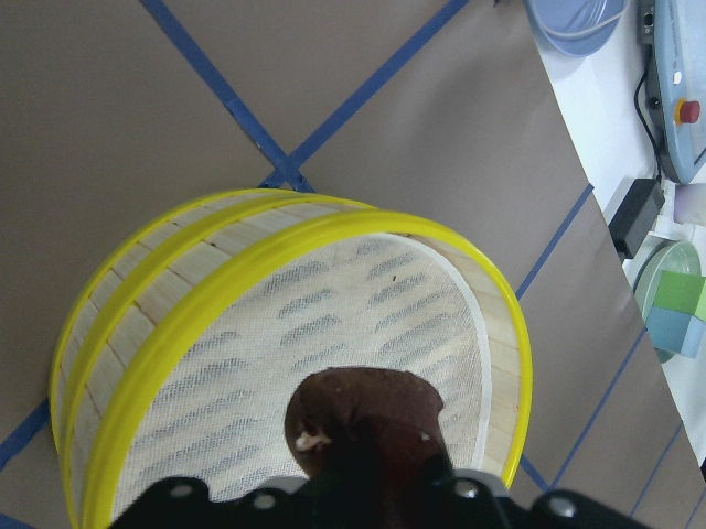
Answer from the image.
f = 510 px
what correction lines the end effector up with the bun at pixel (365, 414)? horizontal and vertical
In centimetres, please.
1.0 cm left, 2.1 cm up
